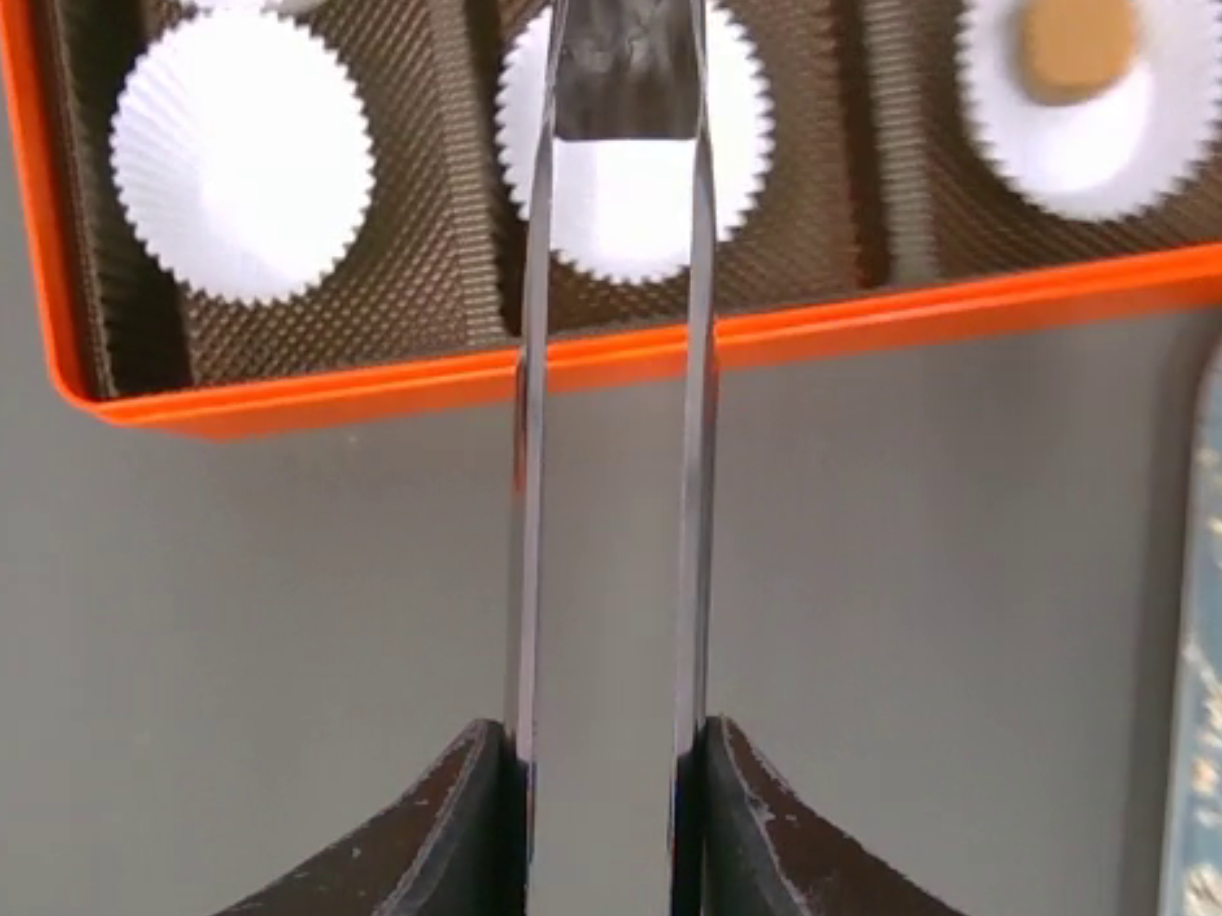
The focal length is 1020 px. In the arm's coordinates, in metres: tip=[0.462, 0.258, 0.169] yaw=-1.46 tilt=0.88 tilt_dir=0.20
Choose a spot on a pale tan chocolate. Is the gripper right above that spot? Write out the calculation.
Pale tan chocolate: at (1078, 22)
Where the gripper would land: (660, 675)
Offset right in the image ≈ 0.106 m
Offset up in the image ≈ 0.170 m
Image right, in the arm's axes = (cos(yaw), sin(yaw)) = (cos(-1.46), sin(-1.46)) = (0.111, -0.994)
Image up, in the arm's axes = (-sin(yaw), cos(yaw)) = (0.994, 0.111)
Move = offset right × image right + offset up × image up = 0.106 × (0.111, -0.994) + 0.170 × (0.994, 0.111) = (0.181, -0.086) m
New position = tip + move = (0.462, 0.258) + (0.181, -0.086) = (0.643, 0.172) m
Length of the move = √(0.181² + (-0.086)²) = 0.200 m
Lined up (within 0.02 m)? 0.200 ≥ 0.02, so no
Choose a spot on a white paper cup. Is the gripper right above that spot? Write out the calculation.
White paper cup: at (242, 138)
Where the gripper would land: (660, 675)
Offset right in the image ≈ -0.111 m
Offset up in the image ≈ 0.143 m
Image right, in the arm's axes = (cos(yaw), sin(yaw)) = (cos(-1.46), sin(-1.46)) = (0.111, -0.994)
Image up, in the arm's axes = (-sin(yaw), cos(yaw)) = (0.994, 0.111)
Move = offset right × image right + offset up × image up = -0.111 × (0.111, -0.994) + 0.143 × (0.994, 0.111) = (0.130, 0.126) m
New position = tip + move = (0.462, 0.258) + (0.130, 0.126) = (0.592, 0.384) m
Length of the move = √(0.130² + 0.126²) = 0.181 m
Lined up (within 0.02 m)? 0.181 ≥ 0.02, so no
